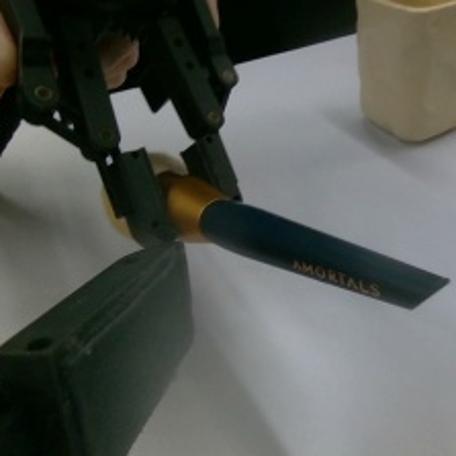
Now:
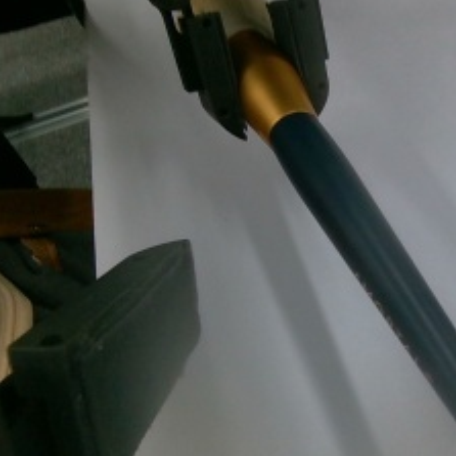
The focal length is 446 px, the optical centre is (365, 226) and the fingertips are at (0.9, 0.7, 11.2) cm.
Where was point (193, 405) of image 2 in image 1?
out of view
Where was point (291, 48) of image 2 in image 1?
[205, 171]
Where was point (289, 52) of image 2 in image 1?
[204, 175]
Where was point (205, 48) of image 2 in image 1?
[135, 171]
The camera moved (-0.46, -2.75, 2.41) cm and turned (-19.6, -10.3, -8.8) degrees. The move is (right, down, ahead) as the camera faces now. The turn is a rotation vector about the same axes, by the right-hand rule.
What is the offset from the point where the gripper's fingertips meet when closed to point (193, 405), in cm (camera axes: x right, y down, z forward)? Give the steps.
Match in image 1: out of view, so can't triangulate
Estimated depth ≈ 17.7 cm
Right of the camera = (x - centre x) · depth / focal length = (193 - 365) · 17.7 / 446 = -6.8 cm
Down from the camera = (y - centre y) · depth / focal length = (405 - 226) · 17.7 / 446 = 7.1 cm
From the fingertips = (right, down, depth) - fingertips = (-6.8, 7.1, 17.7) - (0.9, 0.7, 11.2) = (-7.7, 6.4, 6.5) cm
Between the fingers? no
